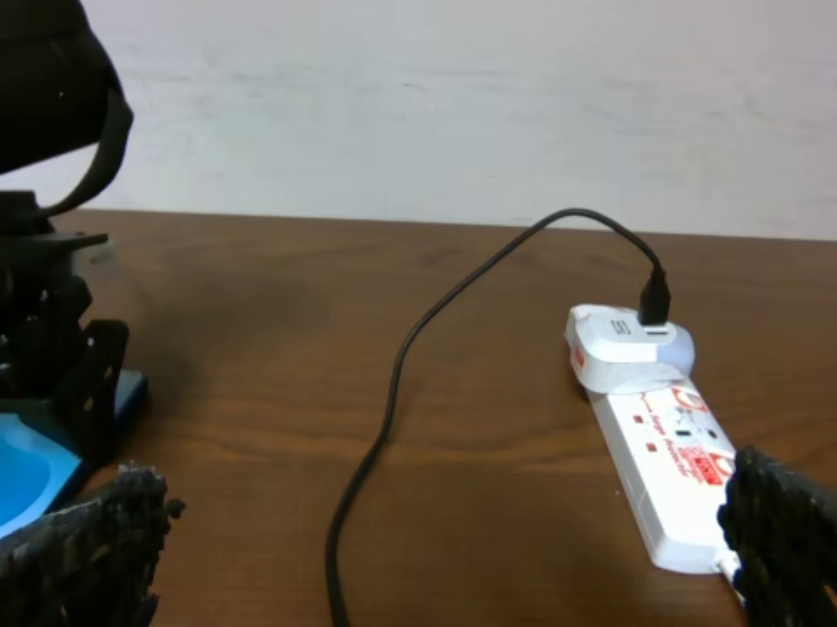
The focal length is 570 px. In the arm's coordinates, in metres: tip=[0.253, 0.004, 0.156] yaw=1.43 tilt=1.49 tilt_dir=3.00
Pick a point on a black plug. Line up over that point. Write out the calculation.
Black plug: at (656, 293)
Spot straight below the gripper: below the picture
Gap right in the picture ≈ 0.135 m
Gap up in the picture ≈ 0.231 m
Picture right, in the arm's axes = (cos(yaw), sin(yaw)) = (cos(1.43), sin(1.43)) = (0.140, 0.990)
Picture up, in the arm's axes = (-sin(yaw), cos(yaw)) = (-0.990, 0.140)
Move = gap right × picture right + gap up × picture up = 0.135 × (0.140, 0.990) + 0.231 × (-0.990, 0.140) = (-0.210, 0.166) m
Goal = tip + move = (0.253, 0.004) + (-0.210, 0.166) = (0.043, 0.170) m
Length of the move = √((-0.210)² + 0.166²) = 0.268 m
Lined up before moving (within 0.02 m)? 0.268 ≥ 0.02, so no
